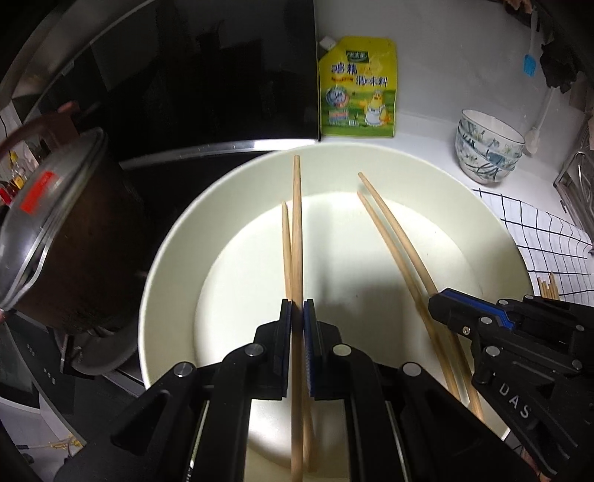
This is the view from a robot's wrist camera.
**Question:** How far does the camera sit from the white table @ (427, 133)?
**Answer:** Close to 12.9 inches.

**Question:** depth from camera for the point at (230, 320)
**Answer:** Roughly 6.7 inches.

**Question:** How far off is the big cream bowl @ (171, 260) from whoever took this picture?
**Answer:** Approximately 5.8 inches.

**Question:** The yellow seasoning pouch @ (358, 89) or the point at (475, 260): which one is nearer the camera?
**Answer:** It's the point at (475, 260).

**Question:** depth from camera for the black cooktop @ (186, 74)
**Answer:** That's 8.8 inches.

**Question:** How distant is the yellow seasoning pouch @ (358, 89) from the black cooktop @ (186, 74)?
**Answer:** Roughly 10.2 inches in a straight line.

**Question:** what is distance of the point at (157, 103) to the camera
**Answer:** About 10.3 inches.

